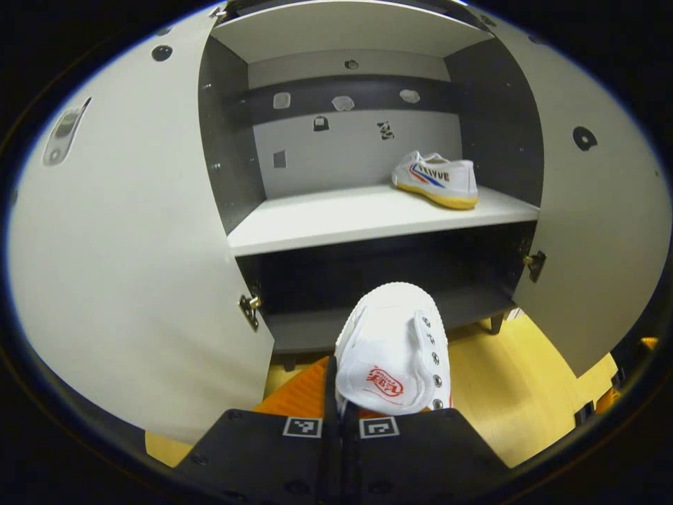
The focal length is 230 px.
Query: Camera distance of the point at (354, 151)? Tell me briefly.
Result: Somewhere near 0.456m.
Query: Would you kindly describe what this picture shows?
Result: A gripper holds a white shoe in front of an open cabinet with a similar white shoe on its shelf, above a light wooden floor.
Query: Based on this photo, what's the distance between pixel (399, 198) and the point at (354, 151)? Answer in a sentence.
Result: My estimate is 0.197m.
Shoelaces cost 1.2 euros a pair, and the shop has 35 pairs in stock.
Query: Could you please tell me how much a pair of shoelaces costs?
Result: 1.2 euros
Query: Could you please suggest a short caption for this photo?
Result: Robot gripper at an open cabinet
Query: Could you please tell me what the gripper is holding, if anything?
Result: A white shoe
